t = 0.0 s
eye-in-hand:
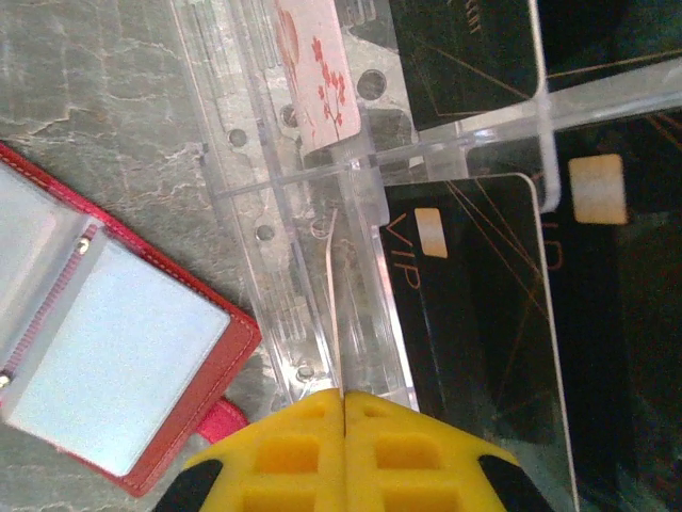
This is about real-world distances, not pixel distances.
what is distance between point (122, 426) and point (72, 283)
The Euclidean distance from point (122, 426) to point (72, 283) measures 6.6 cm.
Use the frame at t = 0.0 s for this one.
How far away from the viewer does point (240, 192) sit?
The distance between the camera and point (240, 192) comes out to 16.0 cm.
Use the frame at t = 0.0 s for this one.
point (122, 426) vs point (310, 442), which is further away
Between point (122, 426) and point (310, 442), the object deeper in the scene is point (122, 426).
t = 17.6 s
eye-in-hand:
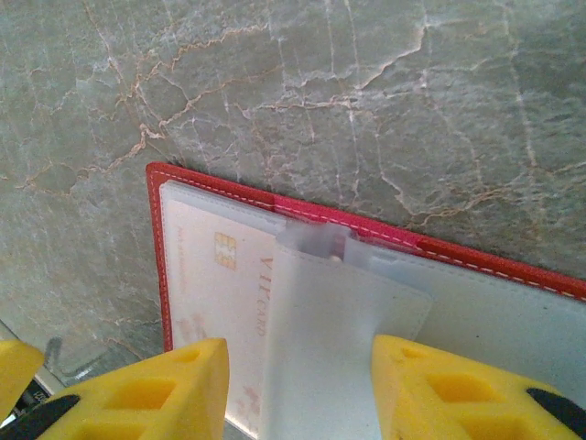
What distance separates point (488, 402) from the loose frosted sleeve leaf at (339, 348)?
The straight-line distance between point (488, 402) and the loose frosted sleeve leaf at (339, 348) is 4.7 cm.
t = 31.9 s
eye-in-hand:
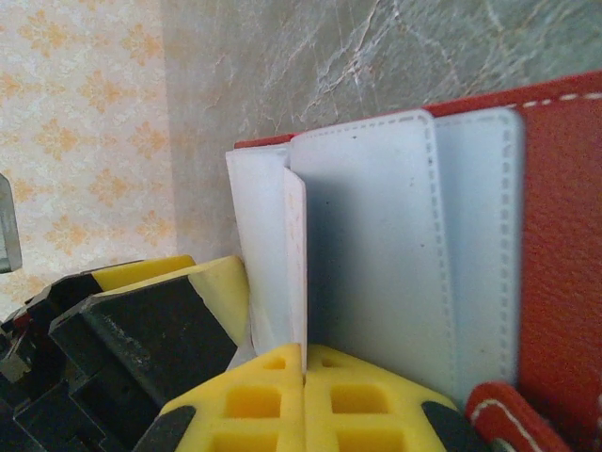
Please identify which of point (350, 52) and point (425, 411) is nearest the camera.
Checking point (350, 52) against point (425, 411), the one with less depth is point (425, 411).
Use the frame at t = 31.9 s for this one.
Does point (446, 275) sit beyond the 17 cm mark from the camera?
no
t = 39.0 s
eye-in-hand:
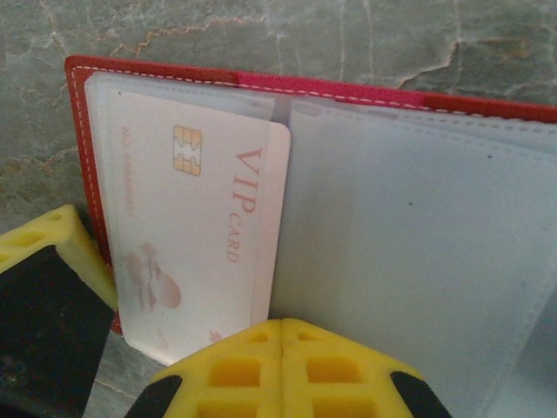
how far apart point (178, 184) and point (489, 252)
Taking depth into account, point (178, 184) and point (489, 252) are 7.9 cm apart.
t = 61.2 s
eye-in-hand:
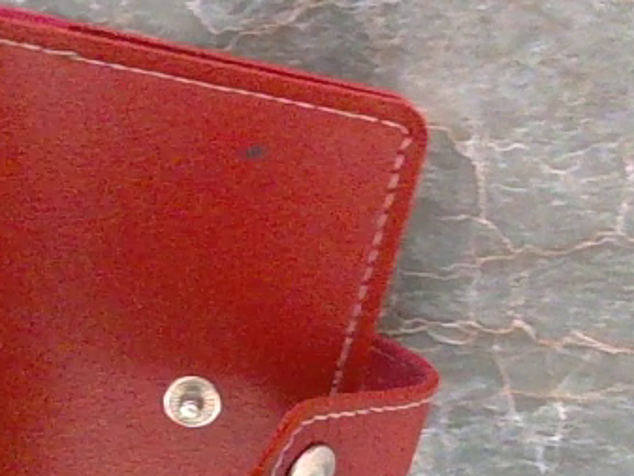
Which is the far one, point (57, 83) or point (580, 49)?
Between point (57, 83) and point (580, 49), the object deeper in the scene is point (580, 49).
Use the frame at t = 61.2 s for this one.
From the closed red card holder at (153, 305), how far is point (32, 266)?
The closed red card holder at (153, 305) and point (32, 266) sit about 1.8 cm from each other.
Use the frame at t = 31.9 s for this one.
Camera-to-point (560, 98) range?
The distance from the camera to point (560, 98) is 4.7 cm.
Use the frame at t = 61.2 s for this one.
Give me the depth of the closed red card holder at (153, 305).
The z-distance from the camera to the closed red card holder at (153, 305) is 10.7 cm.
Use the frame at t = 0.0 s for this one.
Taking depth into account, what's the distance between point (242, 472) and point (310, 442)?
The 3D distance between point (242, 472) and point (310, 442) comes to 1.3 cm.
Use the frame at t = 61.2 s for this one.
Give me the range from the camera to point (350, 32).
Along the camera's viewing axis, point (350, 32) is 11.9 cm out.
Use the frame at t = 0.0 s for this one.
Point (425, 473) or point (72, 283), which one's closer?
Looking at point (72, 283) and point (425, 473), the camera sits closer to point (425, 473).
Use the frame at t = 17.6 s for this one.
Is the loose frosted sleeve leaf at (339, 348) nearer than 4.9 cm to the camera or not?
no
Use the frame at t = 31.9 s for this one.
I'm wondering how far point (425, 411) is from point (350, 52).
The segment joining point (350, 52) and point (425, 411) has a length of 8.3 cm.
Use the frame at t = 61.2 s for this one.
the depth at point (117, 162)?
Point (117, 162) appears at a camera distance of 10.1 cm.
